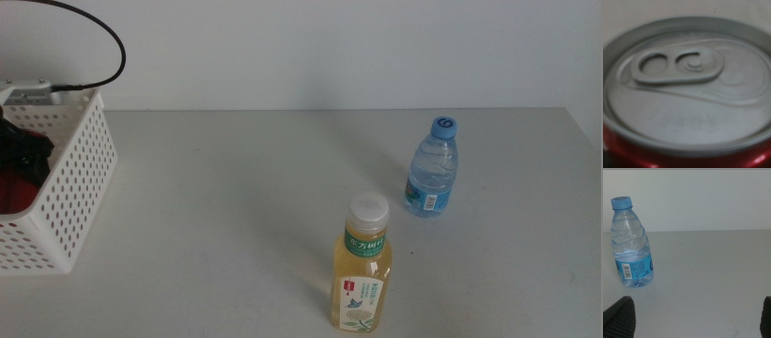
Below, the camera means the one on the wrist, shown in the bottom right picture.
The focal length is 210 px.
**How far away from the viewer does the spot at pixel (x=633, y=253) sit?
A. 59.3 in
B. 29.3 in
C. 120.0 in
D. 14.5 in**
D

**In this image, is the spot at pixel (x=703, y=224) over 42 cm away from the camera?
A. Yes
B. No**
A

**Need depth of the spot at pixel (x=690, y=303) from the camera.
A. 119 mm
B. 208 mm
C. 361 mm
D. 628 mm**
C

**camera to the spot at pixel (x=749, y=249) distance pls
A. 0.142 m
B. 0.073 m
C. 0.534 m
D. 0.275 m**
C

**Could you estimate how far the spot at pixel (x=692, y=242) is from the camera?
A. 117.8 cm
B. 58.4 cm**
B

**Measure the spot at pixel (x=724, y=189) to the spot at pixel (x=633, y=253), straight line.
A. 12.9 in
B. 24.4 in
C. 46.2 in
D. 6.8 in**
A

